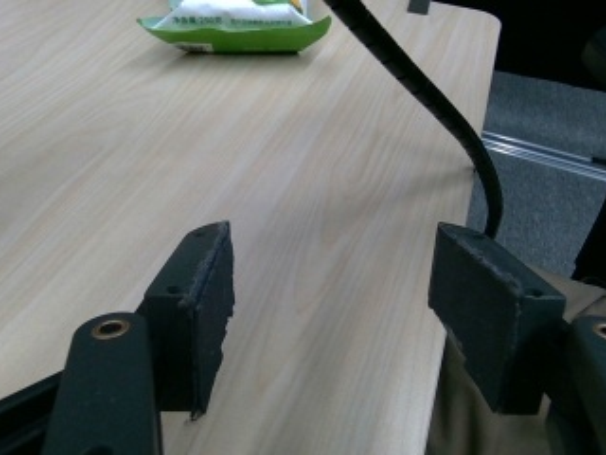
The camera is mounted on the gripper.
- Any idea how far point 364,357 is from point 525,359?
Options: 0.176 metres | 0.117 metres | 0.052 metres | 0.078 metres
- 0.117 metres
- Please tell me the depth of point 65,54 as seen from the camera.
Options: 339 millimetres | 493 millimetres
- 339 millimetres
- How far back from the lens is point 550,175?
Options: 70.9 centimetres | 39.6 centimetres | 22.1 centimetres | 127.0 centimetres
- 127.0 centimetres
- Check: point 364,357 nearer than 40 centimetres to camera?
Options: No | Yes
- Yes
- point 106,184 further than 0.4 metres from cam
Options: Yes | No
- No
